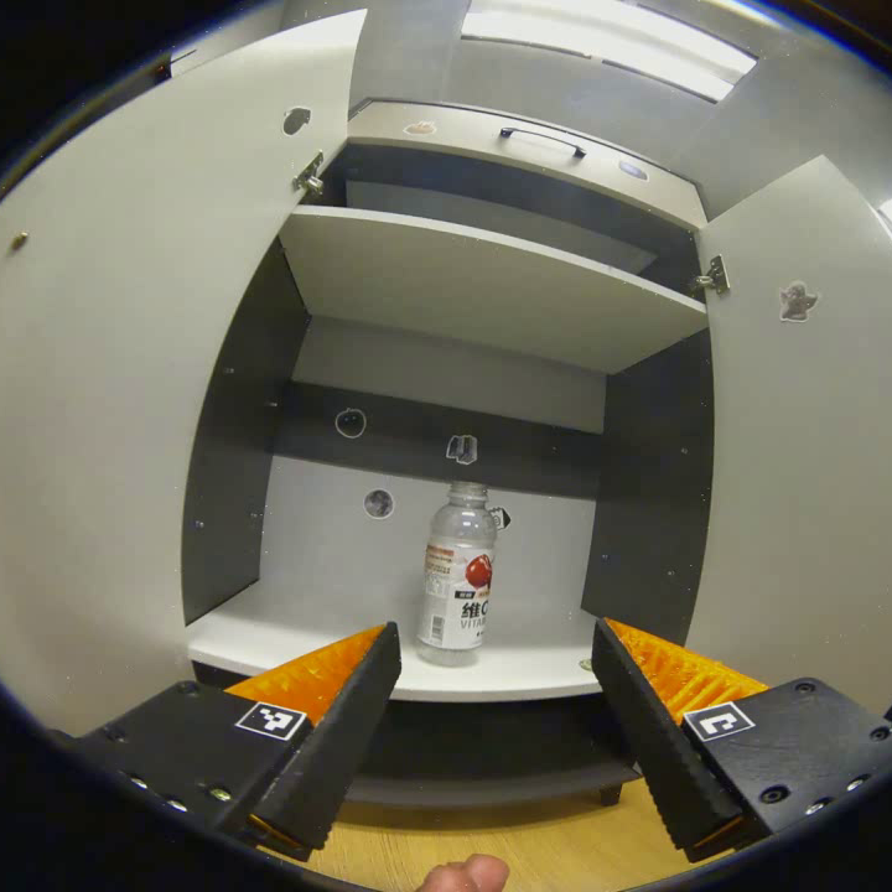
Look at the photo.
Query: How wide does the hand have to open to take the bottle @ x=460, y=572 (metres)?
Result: From the image, the width of the bottle @ x=460, y=572 is estimated at 0.061 m.
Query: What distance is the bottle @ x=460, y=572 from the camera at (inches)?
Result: The bottle @ x=460, y=572 lies at roughly 12.7 in from the camera.
